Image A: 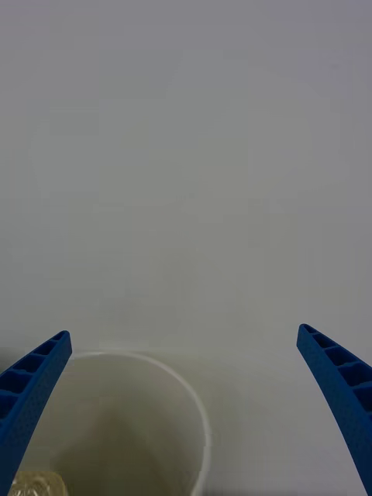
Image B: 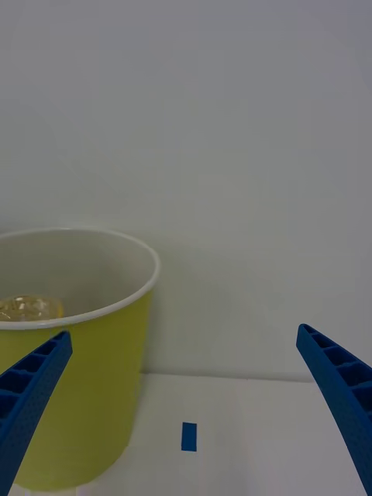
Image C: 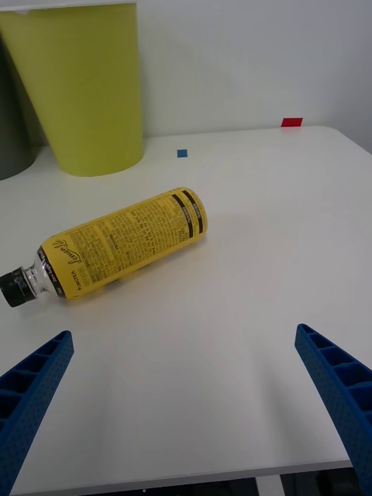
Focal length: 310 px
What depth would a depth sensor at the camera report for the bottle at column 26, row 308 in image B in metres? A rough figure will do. 0.27
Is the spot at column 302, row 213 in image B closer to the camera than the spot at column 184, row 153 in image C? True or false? True.
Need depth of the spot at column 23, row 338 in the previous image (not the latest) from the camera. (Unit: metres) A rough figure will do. 0.21
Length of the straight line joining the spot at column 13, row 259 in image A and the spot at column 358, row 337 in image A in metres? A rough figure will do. 0.39
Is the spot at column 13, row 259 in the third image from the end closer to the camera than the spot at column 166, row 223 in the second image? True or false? True.
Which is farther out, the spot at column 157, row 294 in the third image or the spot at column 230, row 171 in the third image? spot at column 230, row 171 in the third image
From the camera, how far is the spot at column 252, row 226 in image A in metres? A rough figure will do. 0.31
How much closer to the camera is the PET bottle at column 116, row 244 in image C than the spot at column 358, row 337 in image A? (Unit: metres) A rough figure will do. 0.07
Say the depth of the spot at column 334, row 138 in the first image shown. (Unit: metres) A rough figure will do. 0.29
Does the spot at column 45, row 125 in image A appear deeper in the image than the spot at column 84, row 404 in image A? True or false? False.
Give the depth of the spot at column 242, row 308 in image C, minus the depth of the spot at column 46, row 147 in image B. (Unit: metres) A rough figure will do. -0.07
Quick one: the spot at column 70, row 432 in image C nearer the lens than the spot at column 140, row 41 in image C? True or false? True.
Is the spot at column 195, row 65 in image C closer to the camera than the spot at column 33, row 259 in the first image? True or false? False.
